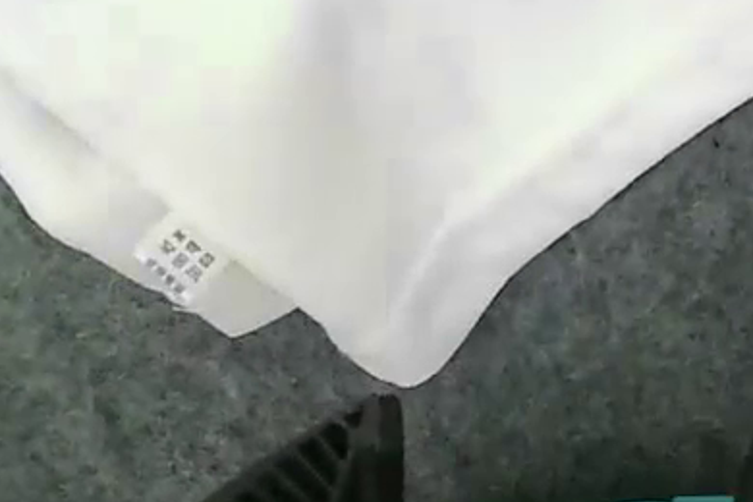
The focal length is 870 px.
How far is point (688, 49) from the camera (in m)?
0.17
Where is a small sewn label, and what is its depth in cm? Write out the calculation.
Position in the image: (180, 257)
Edge pixels: (152, 230), (206, 284)
Span in pixels = √((206 - 152)² + (284 - 230)²) = 76 px
Physical span ≈ 1.6 cm
Depth = focal length × physical span / span in pixels = 870 × 1.6 / 76 = 18.3 cm
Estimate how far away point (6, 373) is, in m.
0.21
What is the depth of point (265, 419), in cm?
21.3
